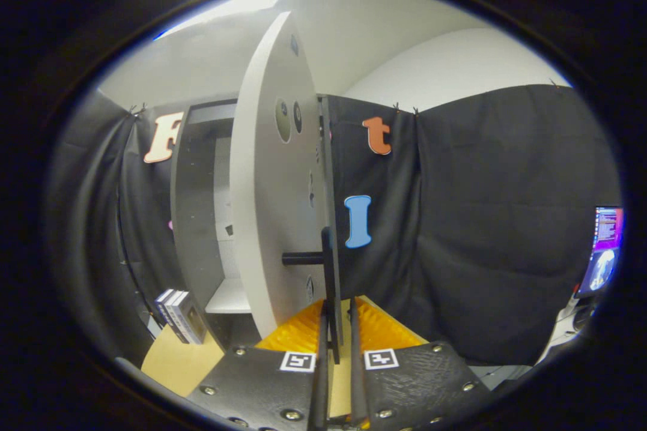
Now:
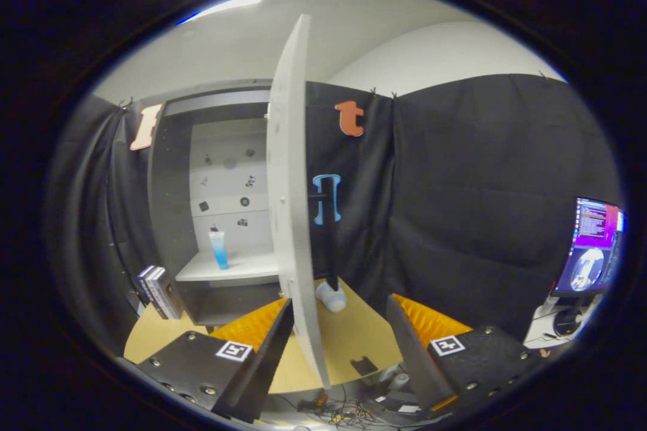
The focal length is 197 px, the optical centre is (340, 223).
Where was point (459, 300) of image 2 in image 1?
[487, 314]
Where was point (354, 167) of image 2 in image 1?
[383, 186]
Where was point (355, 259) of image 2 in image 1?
[385, 279]
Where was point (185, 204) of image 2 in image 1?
[210, 227]
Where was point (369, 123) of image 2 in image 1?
[395, 141]
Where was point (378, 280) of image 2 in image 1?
[405, 299]
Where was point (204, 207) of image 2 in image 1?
[231, 231]
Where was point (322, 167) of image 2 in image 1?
[353, 187]
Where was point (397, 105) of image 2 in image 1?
[420, 121]
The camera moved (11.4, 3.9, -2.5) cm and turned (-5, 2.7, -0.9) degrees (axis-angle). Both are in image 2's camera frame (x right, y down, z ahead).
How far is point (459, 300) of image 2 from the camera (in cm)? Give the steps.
Same point in image 1: (487, 314)
Lens distortion: too large to triangulate
Estimated depth: about 85.7 cm
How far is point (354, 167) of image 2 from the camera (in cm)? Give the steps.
Same point in image 1: (383, 186)
Lens distortion: too large to triangulate
Estimated depth: about 106.8 cm
